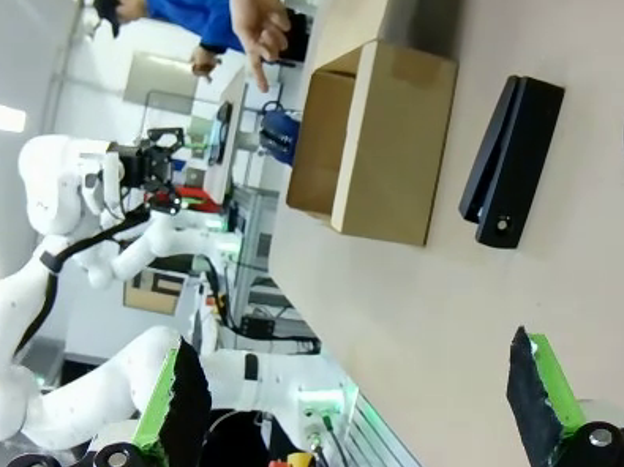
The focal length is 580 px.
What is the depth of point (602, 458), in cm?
9.5
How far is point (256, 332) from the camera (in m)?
2.433
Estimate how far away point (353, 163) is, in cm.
51.4
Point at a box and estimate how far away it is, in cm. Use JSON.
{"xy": [379, 97], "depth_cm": 51.6}
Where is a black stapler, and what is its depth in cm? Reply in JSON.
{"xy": [506, 175], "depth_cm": 39.0}
